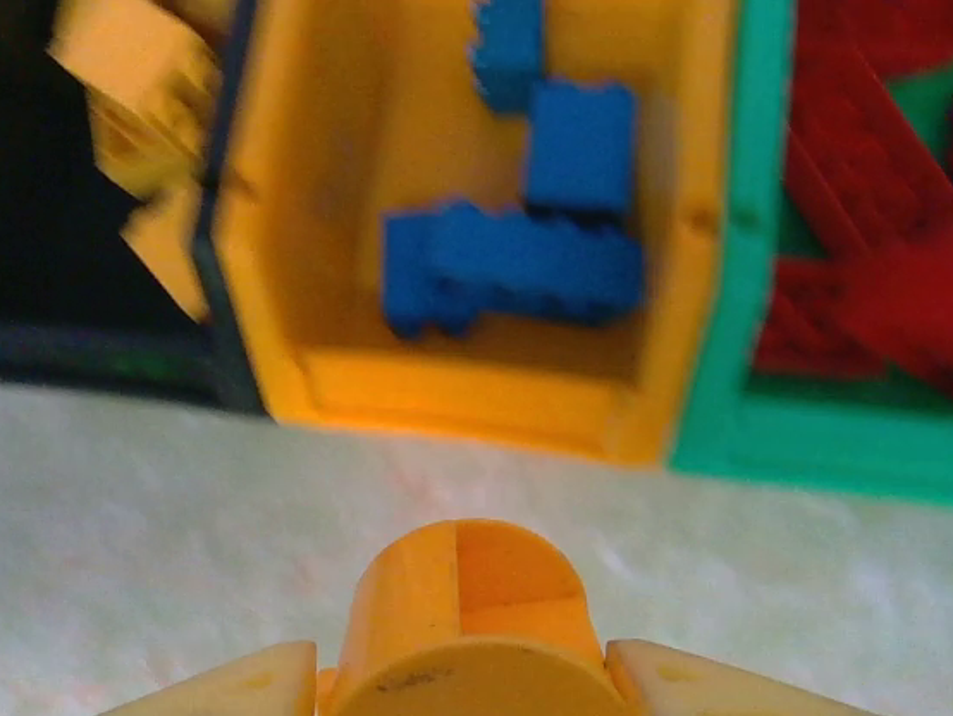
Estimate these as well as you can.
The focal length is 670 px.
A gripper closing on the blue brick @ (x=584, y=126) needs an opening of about 31 mm.
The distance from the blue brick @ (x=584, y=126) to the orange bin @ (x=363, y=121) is 75 mm.
